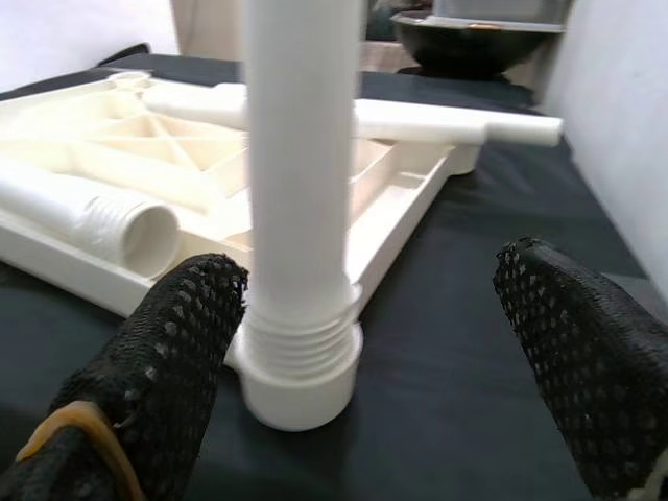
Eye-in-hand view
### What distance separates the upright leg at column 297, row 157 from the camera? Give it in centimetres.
Looks like 11.9 cm.

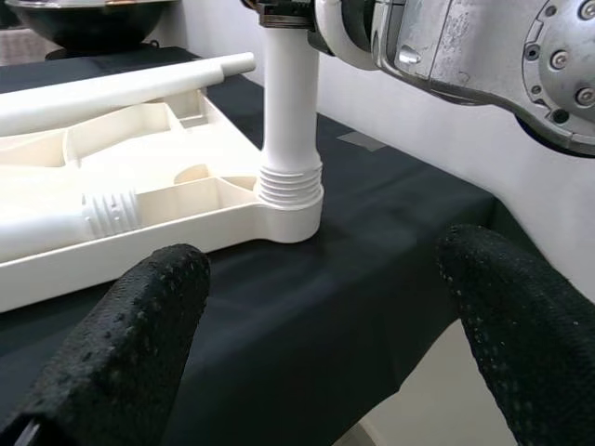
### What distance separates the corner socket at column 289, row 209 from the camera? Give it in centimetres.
Looks like 26.6 cm.

